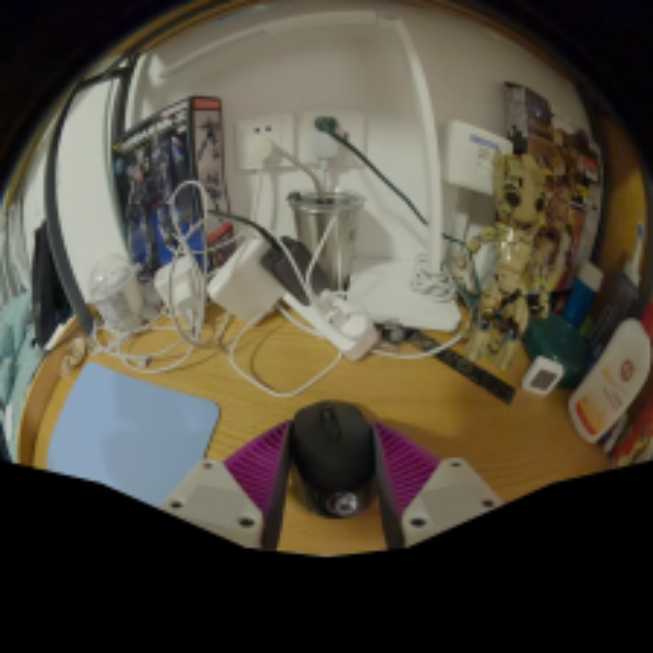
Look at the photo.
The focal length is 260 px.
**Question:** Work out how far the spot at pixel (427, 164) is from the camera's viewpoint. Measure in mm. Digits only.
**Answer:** 222

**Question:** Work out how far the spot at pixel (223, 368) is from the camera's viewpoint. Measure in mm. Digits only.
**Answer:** 253

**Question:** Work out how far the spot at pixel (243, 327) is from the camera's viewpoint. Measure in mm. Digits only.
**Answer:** 301

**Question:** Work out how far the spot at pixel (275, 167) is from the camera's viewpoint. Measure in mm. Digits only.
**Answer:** 309

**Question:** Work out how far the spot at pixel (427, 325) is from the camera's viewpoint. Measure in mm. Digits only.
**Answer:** 279

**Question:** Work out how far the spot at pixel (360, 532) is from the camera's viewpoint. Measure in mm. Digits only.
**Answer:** 135

